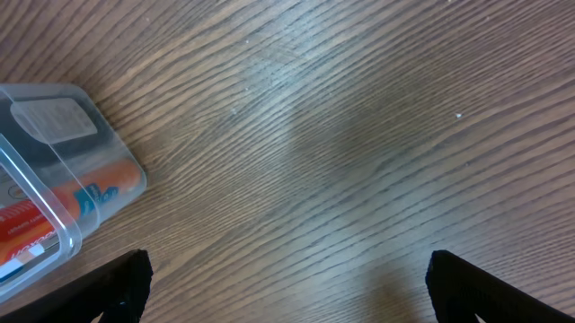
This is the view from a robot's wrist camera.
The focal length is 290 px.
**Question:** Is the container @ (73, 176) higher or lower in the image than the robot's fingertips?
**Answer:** higher

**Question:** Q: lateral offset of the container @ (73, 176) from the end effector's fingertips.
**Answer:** left 14.2 centimetres

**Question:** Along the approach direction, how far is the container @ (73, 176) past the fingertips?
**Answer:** approximately 9.8 centimetres

